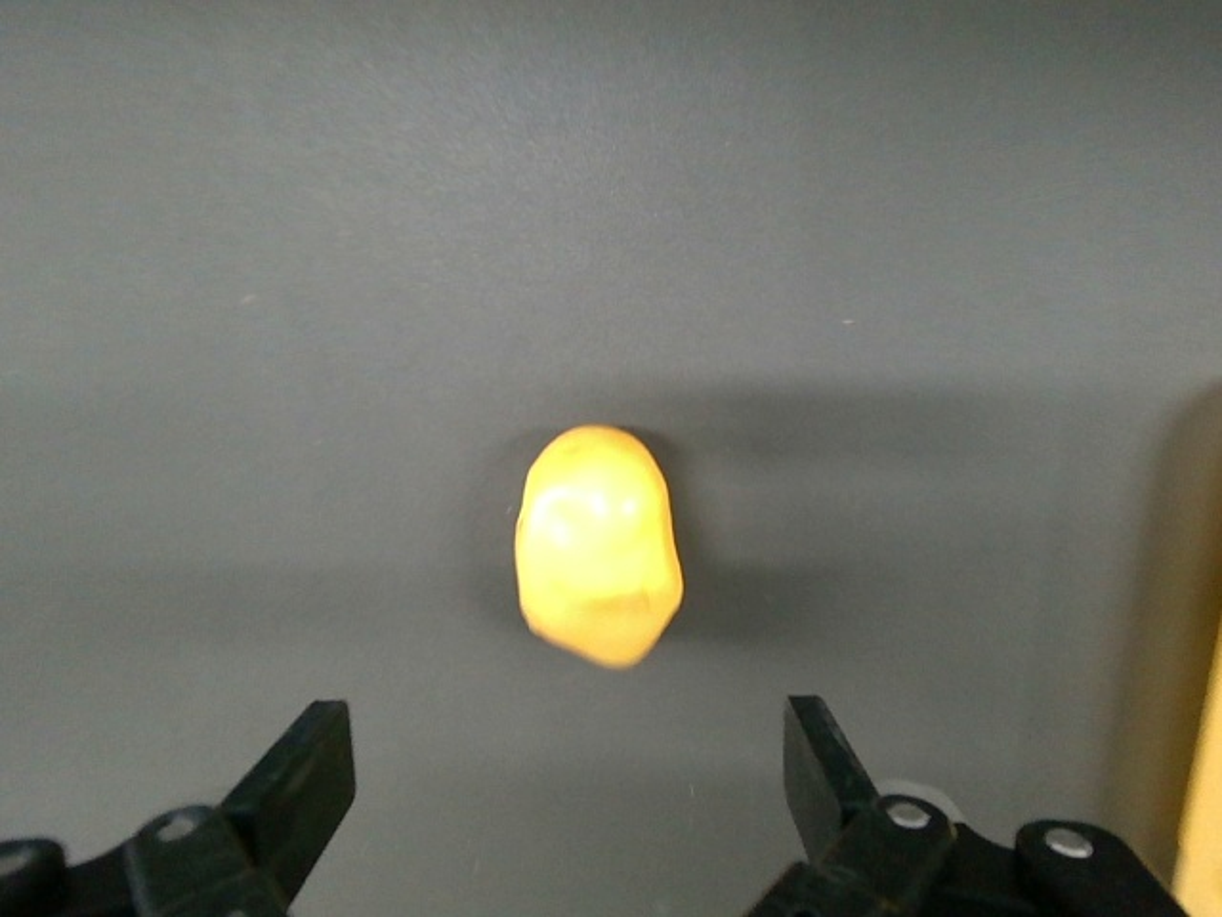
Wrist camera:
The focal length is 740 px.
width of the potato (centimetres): 6
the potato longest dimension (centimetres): 9
